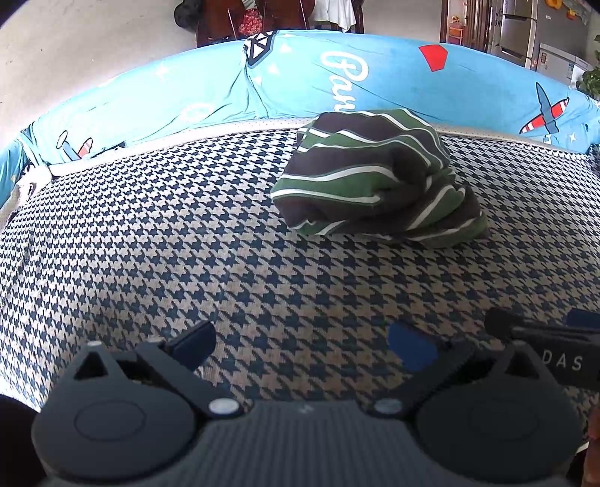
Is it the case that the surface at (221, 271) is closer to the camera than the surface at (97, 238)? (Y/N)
Y

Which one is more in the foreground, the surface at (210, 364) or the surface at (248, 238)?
The surface at (210, 364)

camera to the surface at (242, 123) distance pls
17.9 inches

